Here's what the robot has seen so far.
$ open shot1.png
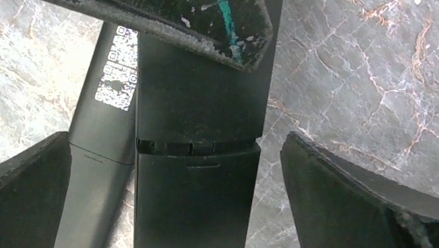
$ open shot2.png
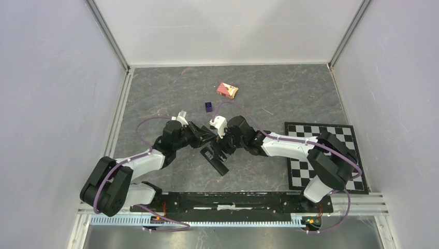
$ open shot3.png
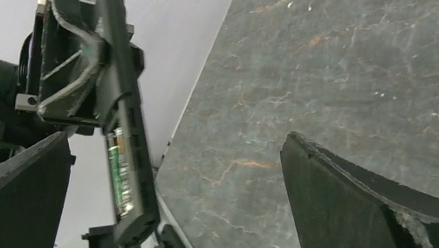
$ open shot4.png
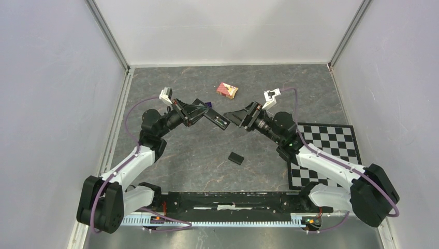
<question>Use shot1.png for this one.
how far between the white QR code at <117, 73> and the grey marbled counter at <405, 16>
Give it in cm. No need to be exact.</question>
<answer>~15 cm.</answer>
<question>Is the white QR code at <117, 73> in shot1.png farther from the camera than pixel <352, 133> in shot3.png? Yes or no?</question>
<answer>No.</answer>
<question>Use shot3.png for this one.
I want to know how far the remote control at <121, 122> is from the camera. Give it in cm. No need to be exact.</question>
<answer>~17 cm.</answer>
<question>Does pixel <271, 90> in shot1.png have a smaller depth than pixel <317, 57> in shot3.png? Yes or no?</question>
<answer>Yes.</answer>
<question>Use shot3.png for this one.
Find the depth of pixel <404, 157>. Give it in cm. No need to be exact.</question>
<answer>~35 cm.</answer>
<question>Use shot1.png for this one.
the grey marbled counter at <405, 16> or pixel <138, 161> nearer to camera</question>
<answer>Pixel <138, 161>.</answer>
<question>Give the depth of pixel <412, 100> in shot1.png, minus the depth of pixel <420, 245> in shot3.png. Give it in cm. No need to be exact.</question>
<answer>13 cm.</answer>
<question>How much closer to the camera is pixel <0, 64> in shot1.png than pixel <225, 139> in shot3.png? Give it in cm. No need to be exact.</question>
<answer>38 cm.</answer>
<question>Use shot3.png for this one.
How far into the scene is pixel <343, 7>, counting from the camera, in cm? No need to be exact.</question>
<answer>~46 cm.</answer>
